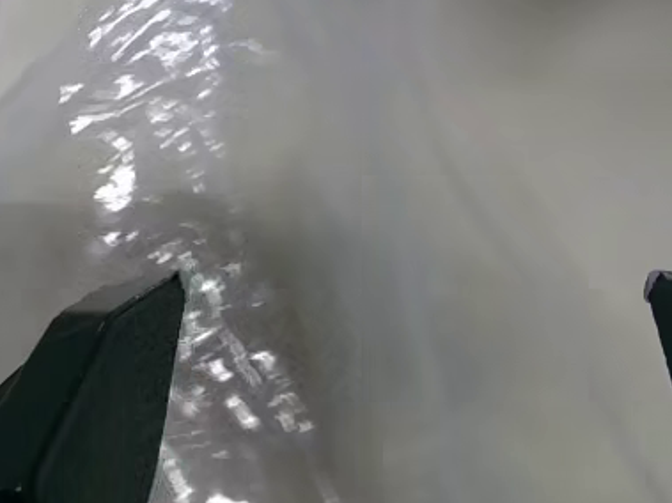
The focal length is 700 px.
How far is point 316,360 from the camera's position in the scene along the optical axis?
0.770 ft

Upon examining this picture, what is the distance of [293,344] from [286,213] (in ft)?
0.151

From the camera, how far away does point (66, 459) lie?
0.064 m

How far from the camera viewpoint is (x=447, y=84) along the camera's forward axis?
0.238 metres

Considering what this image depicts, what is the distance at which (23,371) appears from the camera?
0.231 feet

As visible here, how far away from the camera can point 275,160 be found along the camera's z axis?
25.3 cm

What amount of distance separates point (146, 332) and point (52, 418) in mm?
23

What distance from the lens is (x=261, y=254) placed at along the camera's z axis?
9.81 inches

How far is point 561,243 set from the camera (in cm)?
21.3

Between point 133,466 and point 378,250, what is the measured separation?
0.160 meters

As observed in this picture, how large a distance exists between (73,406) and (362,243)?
0.175 m

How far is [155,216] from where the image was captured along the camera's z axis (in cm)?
26.2

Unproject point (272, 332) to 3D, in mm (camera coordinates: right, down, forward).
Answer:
(-22, 28, 243)

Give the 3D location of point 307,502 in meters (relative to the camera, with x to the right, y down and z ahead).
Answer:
(-0.009, 0.081, 0.226)

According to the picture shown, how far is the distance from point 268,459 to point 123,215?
10.5cm

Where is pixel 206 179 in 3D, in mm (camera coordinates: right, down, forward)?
(-47, -26, 259)

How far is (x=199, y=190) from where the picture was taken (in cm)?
26.0
